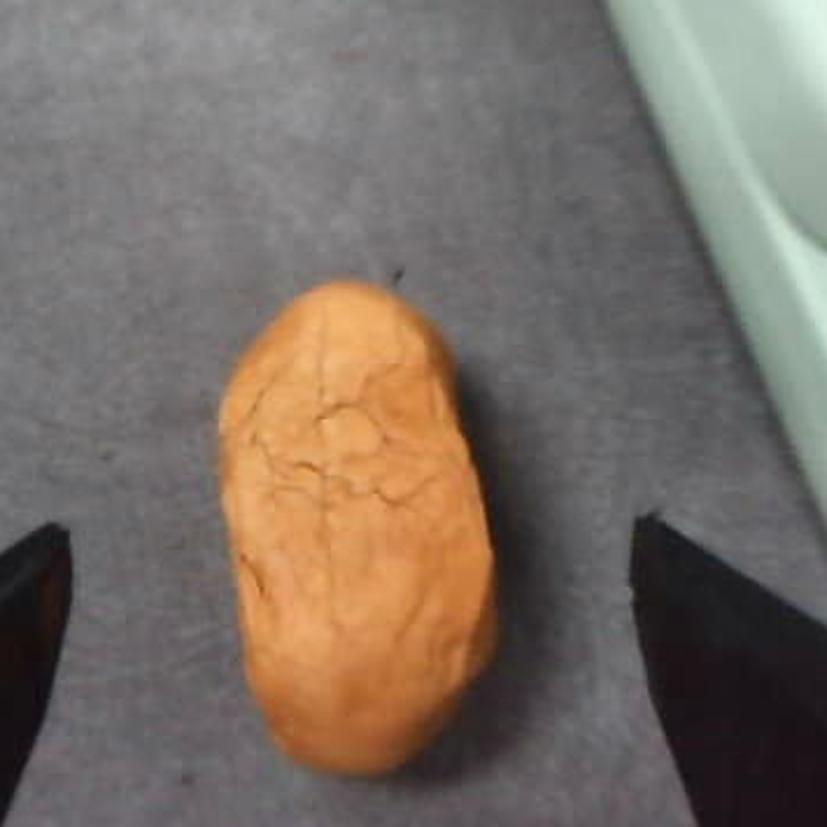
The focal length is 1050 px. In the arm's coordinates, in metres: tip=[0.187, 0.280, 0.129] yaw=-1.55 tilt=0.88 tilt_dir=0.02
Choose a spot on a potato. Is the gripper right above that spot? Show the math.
Potato: pixel (355, 511)
Going straight down, the gripper lands at: (349, 660)
Gap right in the image ≈ 0.001 m
Gap up in the image ≈ 0.025 m
Image right, in the arm's axes = (cos(yaw), sin(yaw)) = (cos(-1.55), sin(-1.55)) = (0.021, -1.000)
Image up, in the arm's axes = (-sin(yaw), cos(yaw)) = (1.000, 0.021)
Move = gap right × image right + gap up × image up = 0.001 × (0.021, -1.000) + 0.025 × (1.000, 0.021) = (0.025, 0.000) m
New position = tip + move = (0.187, 0.280) + (0.025, 0.000) = (0.212, 0.280) m
Distance to move = √(0.025² + 0.000²) = 0.025 m
Lined up (within 0.02 m)? 0.025 ≥ 0.02, so no
